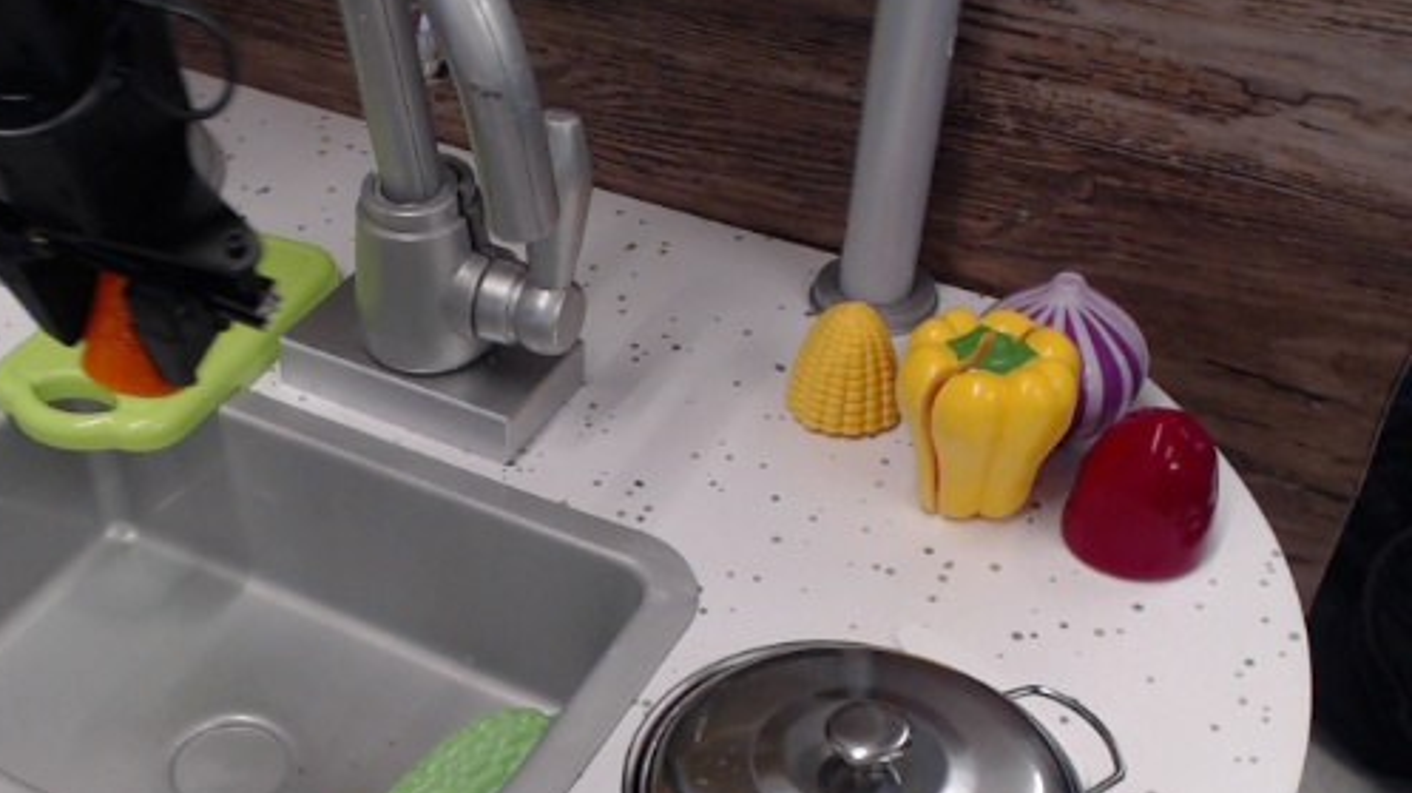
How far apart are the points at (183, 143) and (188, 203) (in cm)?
1.8
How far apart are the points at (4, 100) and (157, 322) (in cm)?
7.5
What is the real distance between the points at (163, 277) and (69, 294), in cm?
5.9
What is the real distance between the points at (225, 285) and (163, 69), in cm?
5.4
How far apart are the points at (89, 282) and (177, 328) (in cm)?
6.1
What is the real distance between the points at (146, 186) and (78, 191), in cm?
2.5
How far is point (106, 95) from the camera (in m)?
0.391
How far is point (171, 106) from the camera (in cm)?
43.0
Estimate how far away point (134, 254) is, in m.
0.445
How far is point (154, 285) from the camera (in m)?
0.437
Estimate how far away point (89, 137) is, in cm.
40.2
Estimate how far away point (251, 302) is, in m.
0.437
